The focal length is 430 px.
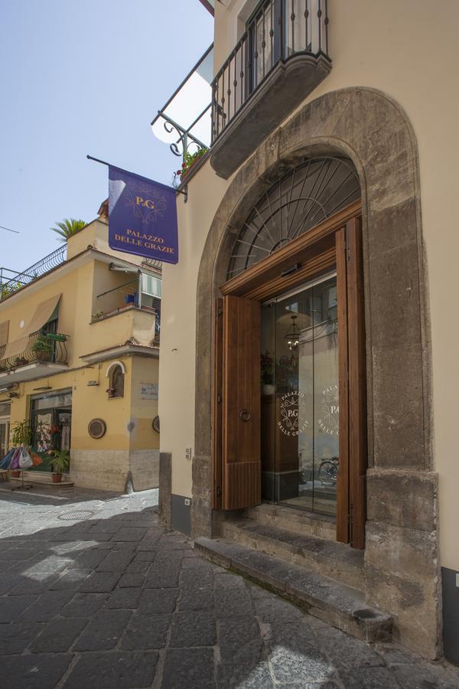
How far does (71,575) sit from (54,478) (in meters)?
8.51

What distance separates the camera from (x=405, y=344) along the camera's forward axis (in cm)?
300

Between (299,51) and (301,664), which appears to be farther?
(299,51)

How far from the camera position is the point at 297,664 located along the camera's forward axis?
2.56 metres

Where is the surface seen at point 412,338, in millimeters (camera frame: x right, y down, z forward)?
(1261, -39, 2955)

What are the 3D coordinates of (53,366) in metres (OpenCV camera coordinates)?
(-5.20, 0.65, 12.71)

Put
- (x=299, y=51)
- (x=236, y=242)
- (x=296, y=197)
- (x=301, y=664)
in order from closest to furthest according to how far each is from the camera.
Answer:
1. (x=301, y=664)
2. (x=299, y=51)
3. (x=296, y=197)
4. (x=236, y=242)

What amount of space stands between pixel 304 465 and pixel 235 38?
20.0 ft

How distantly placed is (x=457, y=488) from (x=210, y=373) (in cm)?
332

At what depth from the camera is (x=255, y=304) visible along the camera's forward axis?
568cm

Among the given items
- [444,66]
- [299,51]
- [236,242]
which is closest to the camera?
[444,66]

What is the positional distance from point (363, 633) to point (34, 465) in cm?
1190

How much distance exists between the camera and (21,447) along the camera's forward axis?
41.1 ft

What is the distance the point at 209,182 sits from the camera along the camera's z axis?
240 inches

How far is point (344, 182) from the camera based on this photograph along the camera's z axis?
4.22 meters

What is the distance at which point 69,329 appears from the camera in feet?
42.9

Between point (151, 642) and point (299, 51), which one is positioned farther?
point (299, 51)

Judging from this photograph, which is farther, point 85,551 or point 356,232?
point 85,551

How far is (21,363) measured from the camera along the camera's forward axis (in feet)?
44.1

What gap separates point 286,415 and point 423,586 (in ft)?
9.58

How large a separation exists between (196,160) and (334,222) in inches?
133

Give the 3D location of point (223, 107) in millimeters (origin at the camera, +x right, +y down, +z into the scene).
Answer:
(-75, -3089, 5602)

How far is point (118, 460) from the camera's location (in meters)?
10.7
